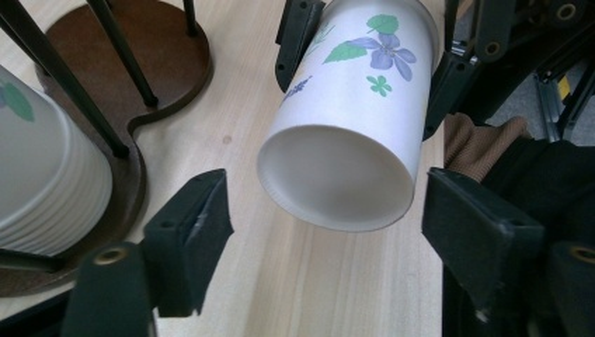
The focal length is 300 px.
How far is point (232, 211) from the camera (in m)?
0.18
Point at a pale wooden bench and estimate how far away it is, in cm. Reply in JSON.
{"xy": [239, 106], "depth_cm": 21.0}
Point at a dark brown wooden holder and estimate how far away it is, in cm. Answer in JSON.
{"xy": [162, 48], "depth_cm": 20.7}
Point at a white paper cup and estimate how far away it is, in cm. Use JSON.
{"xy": [351, 132], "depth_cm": 8.6}
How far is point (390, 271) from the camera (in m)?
0.18
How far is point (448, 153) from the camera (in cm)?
28.9
